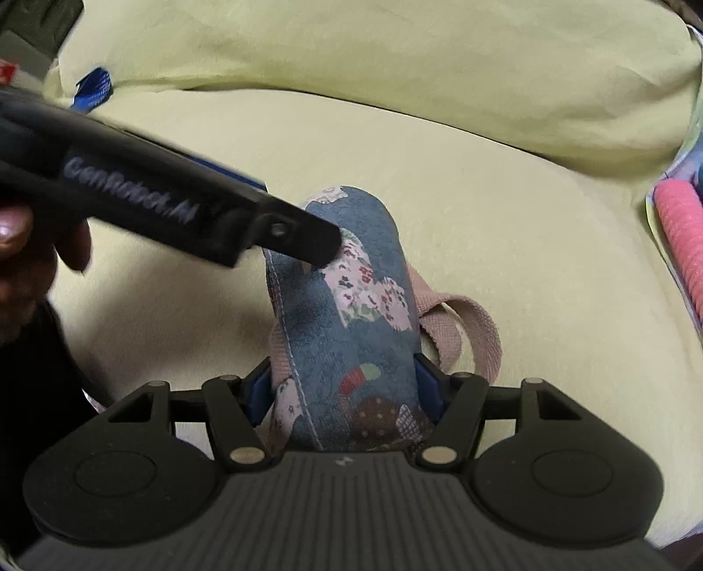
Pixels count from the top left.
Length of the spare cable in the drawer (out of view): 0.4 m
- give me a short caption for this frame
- Gripper holding a patterned fabric item
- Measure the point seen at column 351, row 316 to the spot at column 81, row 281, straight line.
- 0.228m
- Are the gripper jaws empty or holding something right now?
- They're holding a patterned fabric item.
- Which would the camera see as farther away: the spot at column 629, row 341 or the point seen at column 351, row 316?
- the spot at column 629, row 341
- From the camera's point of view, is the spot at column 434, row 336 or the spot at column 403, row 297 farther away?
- the spot at column 434, row 336
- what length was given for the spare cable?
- The spare cable is 0.4 m long.
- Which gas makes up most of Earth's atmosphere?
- Nitrogen
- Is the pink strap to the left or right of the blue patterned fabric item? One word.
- Right
